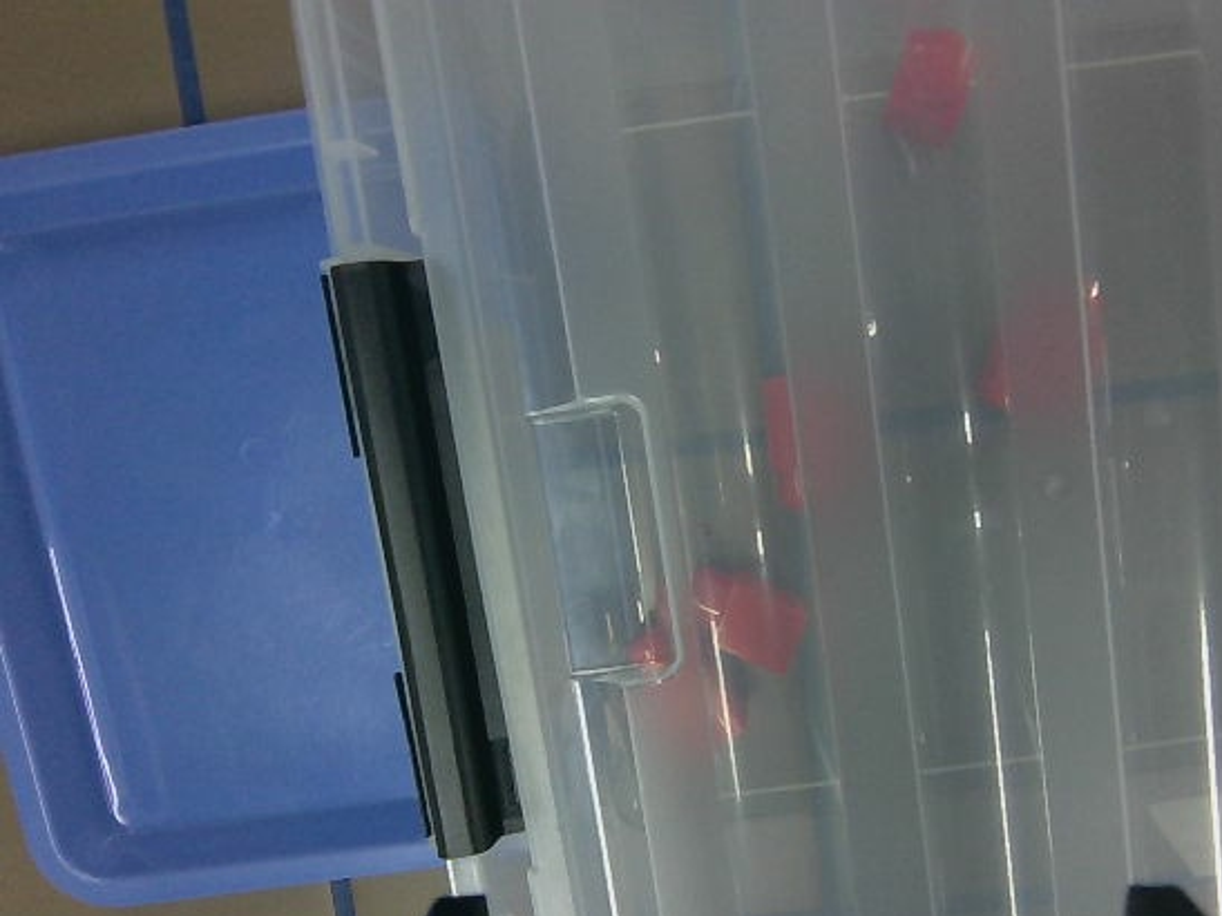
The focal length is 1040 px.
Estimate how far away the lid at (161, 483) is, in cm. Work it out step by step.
Actual size ≈ 32.6 cm
Opposite edges: (102, 144), (233, 890)
Apparent size = √((233 − 102)² + (890 − 144)²) = 757 px
Depth = focal length × actual size ÷ apparent size = 1040 × 32.6 ÷ 757 = 44.8 cm
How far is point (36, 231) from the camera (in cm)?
43.8
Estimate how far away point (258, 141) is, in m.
0.413
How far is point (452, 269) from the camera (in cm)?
28.1
